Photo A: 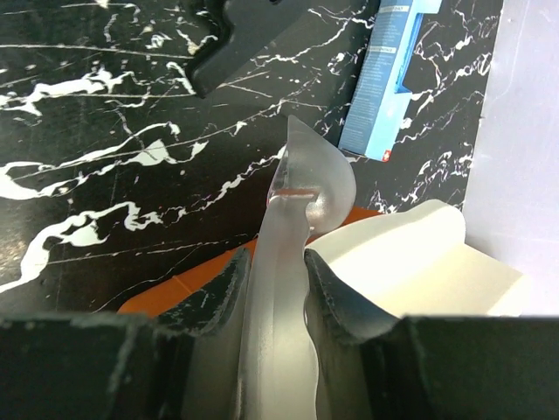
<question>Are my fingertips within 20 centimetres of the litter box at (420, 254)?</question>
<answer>Yes</answer>
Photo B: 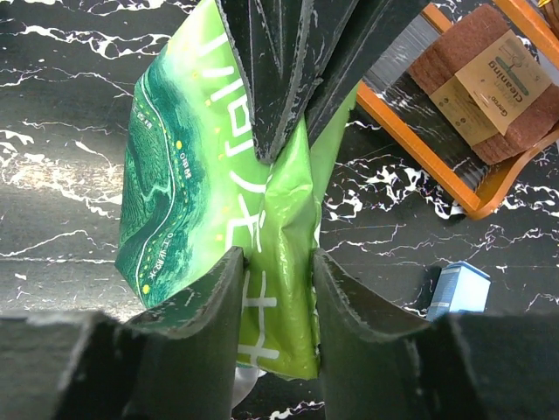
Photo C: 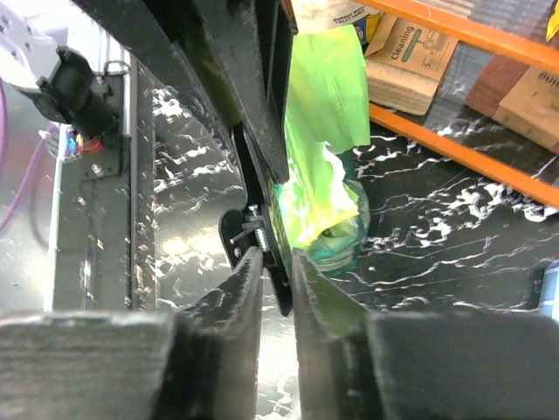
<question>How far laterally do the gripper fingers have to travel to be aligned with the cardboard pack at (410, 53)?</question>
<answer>Right by 16.4 centimetres</answer>
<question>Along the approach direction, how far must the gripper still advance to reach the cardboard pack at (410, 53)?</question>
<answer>34.8 centimetres</answer>
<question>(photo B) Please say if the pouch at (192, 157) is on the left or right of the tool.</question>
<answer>Left</answer>
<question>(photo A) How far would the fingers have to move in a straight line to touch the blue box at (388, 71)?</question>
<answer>19.9 centimetres</answer>
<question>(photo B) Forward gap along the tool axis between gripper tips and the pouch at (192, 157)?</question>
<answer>5.2 centimetres</answer>
